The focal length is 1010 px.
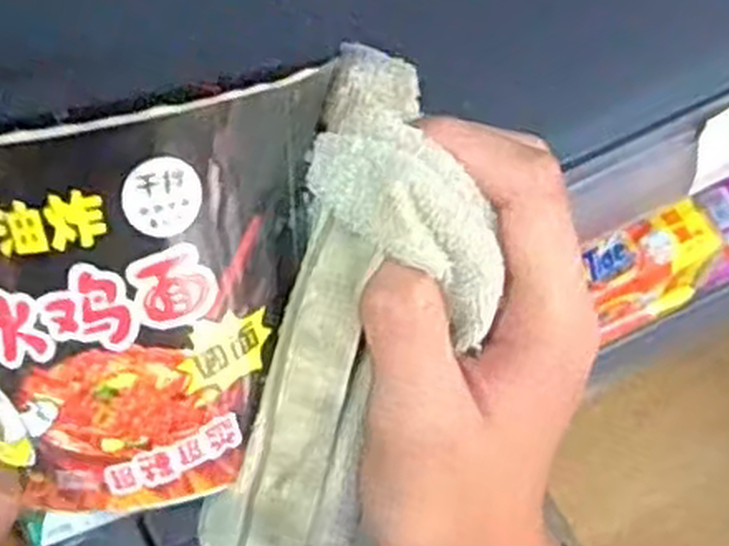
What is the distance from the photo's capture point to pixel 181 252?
0.767ft

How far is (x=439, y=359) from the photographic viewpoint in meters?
0.249

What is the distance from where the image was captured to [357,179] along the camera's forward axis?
244 millimetres

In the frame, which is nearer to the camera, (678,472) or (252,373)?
(252,373)

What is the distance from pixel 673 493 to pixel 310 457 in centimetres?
68.8

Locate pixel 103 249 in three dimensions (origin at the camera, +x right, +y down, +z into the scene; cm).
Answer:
(-5.9, -0.5, 22.6)

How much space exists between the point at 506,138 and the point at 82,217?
4.22 inches

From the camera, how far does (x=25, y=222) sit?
0.221 metres

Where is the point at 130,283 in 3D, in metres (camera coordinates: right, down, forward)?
(-0.054, 0.002, 0.230)

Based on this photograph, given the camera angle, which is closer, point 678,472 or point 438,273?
point 438,273

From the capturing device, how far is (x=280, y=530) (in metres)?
0.268

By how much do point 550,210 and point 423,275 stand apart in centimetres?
4.0

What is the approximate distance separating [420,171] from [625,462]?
683 mm

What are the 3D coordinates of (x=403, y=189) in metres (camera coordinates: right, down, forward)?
(0.009, -0.020, 0.238)

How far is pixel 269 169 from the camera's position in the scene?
25.1 cm

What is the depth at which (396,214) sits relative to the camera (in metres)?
0.239

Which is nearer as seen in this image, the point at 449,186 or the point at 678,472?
the point at 449,186

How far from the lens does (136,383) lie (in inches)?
9.46

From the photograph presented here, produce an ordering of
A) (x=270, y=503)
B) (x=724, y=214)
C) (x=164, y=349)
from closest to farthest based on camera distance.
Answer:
(x=164, y=349)
(x=270, y=503)
(x=724, y=214)

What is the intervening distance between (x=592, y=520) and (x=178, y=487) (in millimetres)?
646

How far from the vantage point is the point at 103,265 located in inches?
8.94

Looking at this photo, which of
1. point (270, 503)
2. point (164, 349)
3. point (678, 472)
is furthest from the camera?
point (678, 472)

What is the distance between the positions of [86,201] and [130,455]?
0.221 ft
